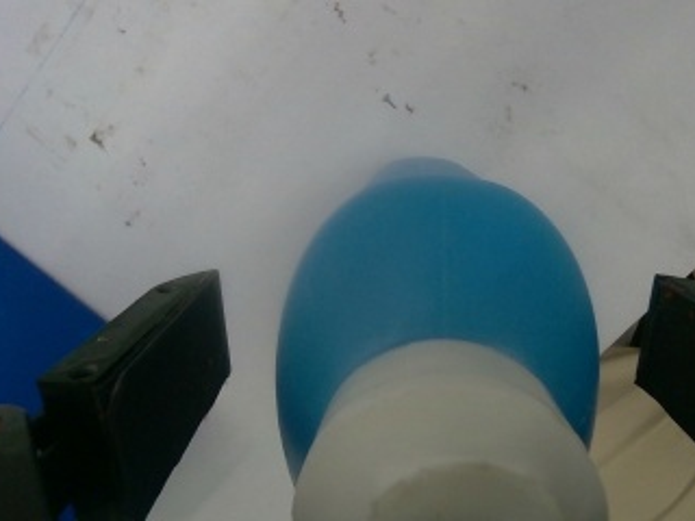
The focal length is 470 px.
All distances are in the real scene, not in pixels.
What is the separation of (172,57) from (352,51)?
78 mm

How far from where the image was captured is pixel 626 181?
196 mm

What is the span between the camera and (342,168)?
0.698ft

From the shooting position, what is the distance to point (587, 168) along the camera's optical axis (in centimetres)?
19.7

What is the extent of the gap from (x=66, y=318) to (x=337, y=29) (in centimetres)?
17.9

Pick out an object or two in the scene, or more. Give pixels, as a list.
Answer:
- bottle (435,272)
- white cap (446,446)

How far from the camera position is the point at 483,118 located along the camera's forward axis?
0.20 m

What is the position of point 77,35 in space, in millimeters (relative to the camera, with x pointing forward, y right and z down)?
(210, -115, -96)

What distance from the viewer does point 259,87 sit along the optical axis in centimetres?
20.8

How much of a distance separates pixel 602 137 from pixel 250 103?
153mm

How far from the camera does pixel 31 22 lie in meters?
0.21

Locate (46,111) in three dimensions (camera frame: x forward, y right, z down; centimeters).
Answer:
(21.9, -13.3, -6.6)

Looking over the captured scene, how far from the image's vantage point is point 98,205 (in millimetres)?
226

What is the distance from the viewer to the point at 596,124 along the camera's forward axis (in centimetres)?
19.3

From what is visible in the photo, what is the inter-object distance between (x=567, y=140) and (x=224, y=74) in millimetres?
151
